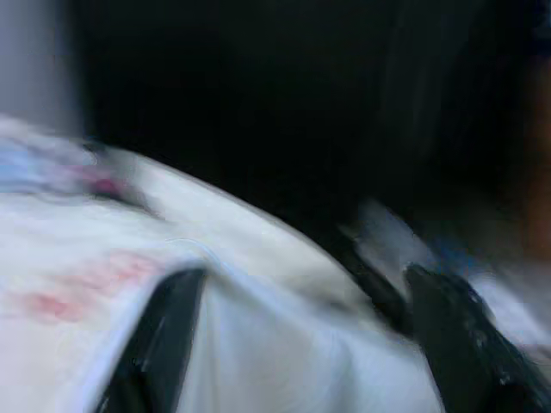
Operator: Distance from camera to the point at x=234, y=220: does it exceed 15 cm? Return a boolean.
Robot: True
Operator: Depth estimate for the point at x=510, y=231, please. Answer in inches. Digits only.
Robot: 34.8
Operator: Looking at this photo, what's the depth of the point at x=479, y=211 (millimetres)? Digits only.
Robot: 886
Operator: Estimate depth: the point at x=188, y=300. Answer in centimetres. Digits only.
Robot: 9.5
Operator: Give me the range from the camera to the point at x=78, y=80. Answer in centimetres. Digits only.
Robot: 97.2
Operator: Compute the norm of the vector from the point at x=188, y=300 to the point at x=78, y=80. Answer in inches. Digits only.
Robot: 42.8
